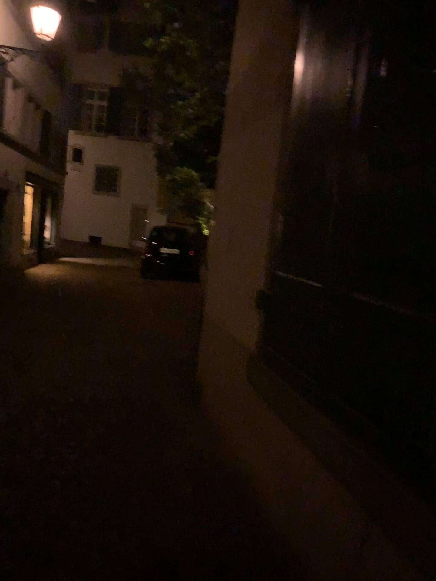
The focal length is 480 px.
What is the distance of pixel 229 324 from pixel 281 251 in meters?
0.77

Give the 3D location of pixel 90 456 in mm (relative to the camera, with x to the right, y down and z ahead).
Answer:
(-823, 1122, 3145)

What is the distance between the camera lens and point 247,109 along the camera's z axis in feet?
10.1

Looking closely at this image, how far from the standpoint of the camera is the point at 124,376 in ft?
15.8

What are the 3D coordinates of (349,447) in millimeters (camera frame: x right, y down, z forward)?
(445, 547, 1619)

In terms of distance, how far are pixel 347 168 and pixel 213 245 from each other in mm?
1701

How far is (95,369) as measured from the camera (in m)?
4.91

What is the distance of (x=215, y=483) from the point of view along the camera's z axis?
2916 mm

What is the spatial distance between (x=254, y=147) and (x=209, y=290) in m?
1.03

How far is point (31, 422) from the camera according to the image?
11.7 ft

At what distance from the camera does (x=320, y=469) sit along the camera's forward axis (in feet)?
6.06

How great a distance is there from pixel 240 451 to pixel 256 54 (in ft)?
7.76

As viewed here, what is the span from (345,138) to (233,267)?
55.5 inches

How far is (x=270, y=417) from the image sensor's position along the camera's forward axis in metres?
2.33

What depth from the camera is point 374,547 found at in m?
1.46

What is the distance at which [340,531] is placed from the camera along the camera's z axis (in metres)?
1.64

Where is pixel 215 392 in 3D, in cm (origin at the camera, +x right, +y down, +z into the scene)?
(-1, 73, 325)
